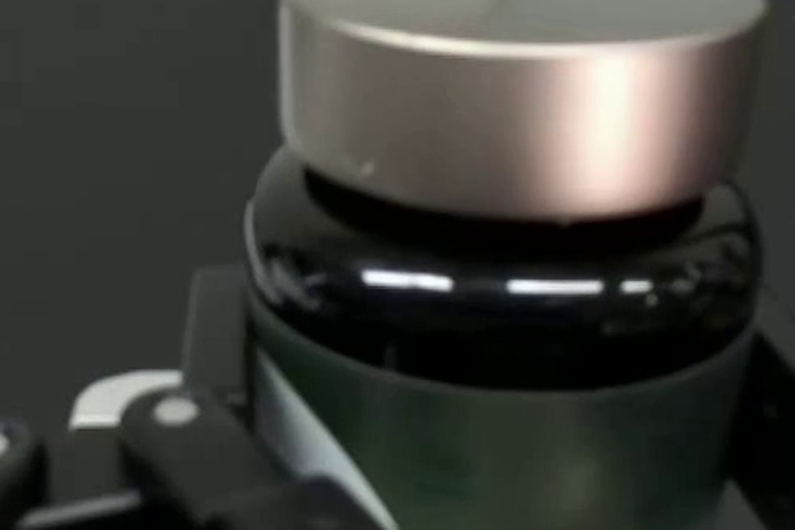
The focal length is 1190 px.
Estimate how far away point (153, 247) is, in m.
0.53
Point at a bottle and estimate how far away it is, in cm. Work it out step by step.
Pixel: (506, 249)
Edge pixels: (245, 255), (759, 264)
Apparent size = sqrt((759 - 245)^2 + (264 - 255)^2) = 514 px
Physical size ≈ 5.7 cm
Distance from the camera = focal length * physical size / apparent size = 1190 * 5.7 / 514 = 13.2 cm
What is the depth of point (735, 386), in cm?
13.8
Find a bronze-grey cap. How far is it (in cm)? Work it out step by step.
Pixel: (512, 65)
Edge pixels: (282, 63), (752, 87)
Apparent size = sqrt((752 - 282)^2 + (87 - 63)^2) = 471 px
Physical size ≈ 5.0 cm
Distance from the camera = focal length * physical size / apparent size = 1190 * 5.0 / 471 = 12.6 cm
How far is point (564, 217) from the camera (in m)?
0.12
